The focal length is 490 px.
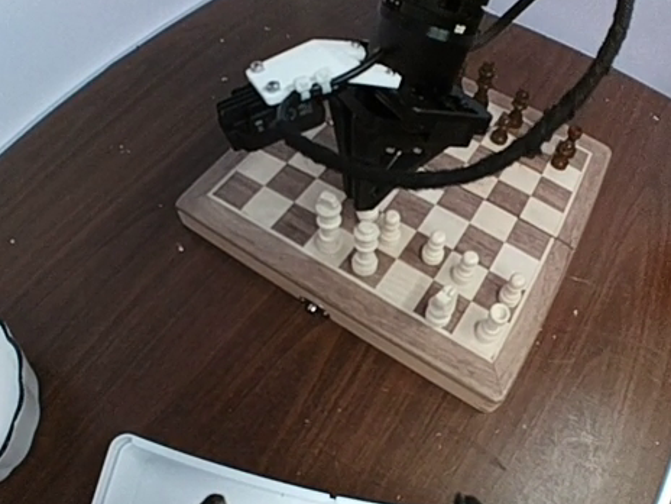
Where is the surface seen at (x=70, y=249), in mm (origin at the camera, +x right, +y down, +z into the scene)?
(-232, -3, 384)

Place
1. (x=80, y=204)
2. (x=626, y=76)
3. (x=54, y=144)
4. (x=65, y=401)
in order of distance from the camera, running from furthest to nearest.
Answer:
(x=626, y=76)
(x=54, y=144)
(x=80, y=204)
(x=65, y=401)

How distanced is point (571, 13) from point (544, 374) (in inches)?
19.94

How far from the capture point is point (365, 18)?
1.900ft

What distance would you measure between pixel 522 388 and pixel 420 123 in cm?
19.6

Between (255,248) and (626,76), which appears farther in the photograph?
(626,76)

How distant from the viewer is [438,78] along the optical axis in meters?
0.26

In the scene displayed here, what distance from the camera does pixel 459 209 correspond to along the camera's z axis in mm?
370

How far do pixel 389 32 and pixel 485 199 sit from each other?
6.81 inches

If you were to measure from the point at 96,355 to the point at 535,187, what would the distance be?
375 millimetres

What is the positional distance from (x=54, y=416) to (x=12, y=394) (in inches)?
1.58

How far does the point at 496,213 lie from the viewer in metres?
0.37

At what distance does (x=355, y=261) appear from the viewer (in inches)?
13.25

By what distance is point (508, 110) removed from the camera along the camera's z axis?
1.431 feet

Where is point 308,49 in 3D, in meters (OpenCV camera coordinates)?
(-0.015, -0.111, 0.253)

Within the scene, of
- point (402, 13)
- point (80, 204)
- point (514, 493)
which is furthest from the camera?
point (80, 204)

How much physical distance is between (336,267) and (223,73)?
0.30 metres

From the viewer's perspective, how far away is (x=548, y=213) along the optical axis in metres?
0.37

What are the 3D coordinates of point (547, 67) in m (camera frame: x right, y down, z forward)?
(0.256, -0.225, 0.526)

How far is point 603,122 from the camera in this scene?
0.47m

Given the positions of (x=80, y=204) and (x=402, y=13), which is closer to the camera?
(x=402, y=13)

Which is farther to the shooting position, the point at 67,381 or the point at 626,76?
the point at 626,76

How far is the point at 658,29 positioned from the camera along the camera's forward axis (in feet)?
1.66
